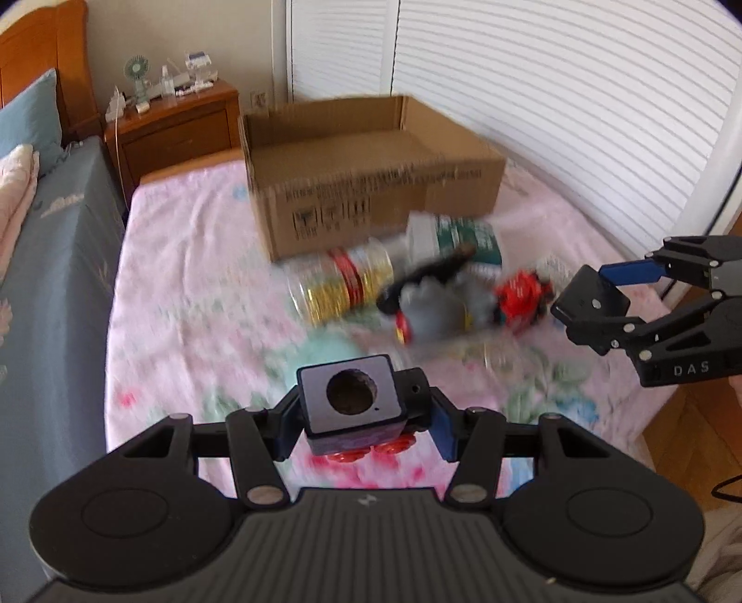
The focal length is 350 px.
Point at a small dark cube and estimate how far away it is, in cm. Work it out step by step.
Position in the image: (353, 399)
Endpoints: (303, 413), (399, 396)
Size in the image = sqrt((399 - 303)^2 + (413 - 396)^2) = 97 px
Real size ≈ 3.3 cm
Distance = focal length * real size / size in the image = 350 * 3.3 / 97 = 11.9 cm
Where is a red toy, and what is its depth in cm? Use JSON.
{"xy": [522, 296], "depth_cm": 23.1}
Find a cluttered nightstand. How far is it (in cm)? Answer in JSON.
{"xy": [176, 125], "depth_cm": 86.7}
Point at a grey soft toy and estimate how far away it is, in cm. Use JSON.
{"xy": [436, 305], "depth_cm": 22.2}
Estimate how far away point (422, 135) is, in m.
0.446
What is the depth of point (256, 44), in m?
1.100
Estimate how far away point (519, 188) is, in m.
0.415
